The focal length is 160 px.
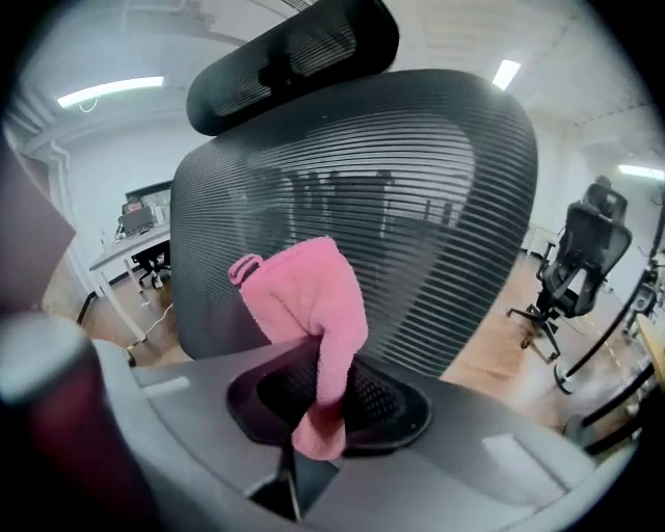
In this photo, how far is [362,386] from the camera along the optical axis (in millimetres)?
76

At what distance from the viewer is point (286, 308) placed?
94 millimetres

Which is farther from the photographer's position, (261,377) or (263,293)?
(263,293)

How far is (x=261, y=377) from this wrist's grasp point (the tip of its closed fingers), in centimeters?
6.0

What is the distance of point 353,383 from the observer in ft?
0.275

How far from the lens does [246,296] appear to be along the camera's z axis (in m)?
0.094

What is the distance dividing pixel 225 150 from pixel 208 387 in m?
0.271

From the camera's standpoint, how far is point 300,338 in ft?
0.303

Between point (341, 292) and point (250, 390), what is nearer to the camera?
point (250, 390)

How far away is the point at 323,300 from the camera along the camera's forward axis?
0.089 meters

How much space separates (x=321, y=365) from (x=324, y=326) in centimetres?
2.5

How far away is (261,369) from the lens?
56 mm

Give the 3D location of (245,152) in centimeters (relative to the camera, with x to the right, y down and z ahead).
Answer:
(-11.0, -14.0, 15.9)

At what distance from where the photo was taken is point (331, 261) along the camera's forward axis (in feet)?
0.309

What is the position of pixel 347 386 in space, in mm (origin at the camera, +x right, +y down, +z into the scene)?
(10, 83, 89)

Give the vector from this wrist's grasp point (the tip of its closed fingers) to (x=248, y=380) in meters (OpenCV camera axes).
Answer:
(-0.025, -0.008, -0.059)

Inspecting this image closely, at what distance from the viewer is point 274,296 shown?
9.2 cm

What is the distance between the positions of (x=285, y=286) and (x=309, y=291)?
0.049 feet

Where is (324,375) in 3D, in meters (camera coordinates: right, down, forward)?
(-0.005, 0.069, 0.084)

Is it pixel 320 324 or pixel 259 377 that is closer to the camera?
pixel 259 377

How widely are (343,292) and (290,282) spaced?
0.105 feet
